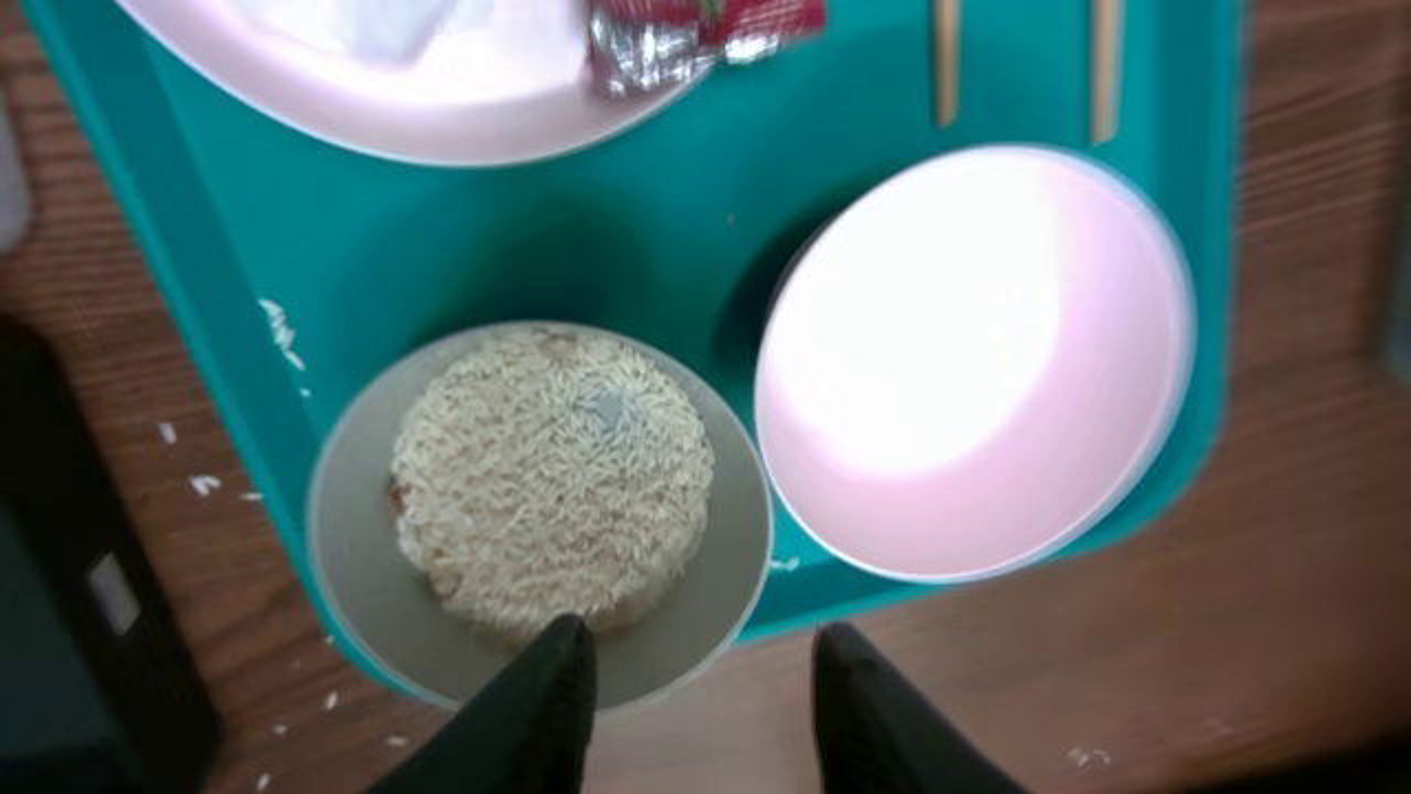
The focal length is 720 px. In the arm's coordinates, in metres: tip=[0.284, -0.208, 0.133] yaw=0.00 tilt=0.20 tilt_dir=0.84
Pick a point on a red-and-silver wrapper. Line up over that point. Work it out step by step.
Red-and-silver wrapper: at (658, 40)
Spot straight below the gripper: (649, 383)
Error right in the image ~ 0.002 m
Error up in the image ~ 0.091 m
Image right, in the arm's axes = (cos(yaw), sin(yaw)) = (cos(0.00), sin(0.00)) = (1.000, 0.000)
Image up, in the arm's axes = (-sin(yaw), cos(yaw)) = (0.000, 1.000)
Move = error right * image right + error up * image up = 0.002 * (1.000, 0.000) + 0.091 * (0.000, 1.000) = (0.002, 0.091) m
Goal = tip + move = (0.284, -0.208) + (0.002, 0.091) = (0.286, -0.117) m
Distance to move = sqrt(0.002**2 + 0.091**2) = 0.091 m
Lined up already (within 0.02 m)? 0.091 >= 0.02, so no
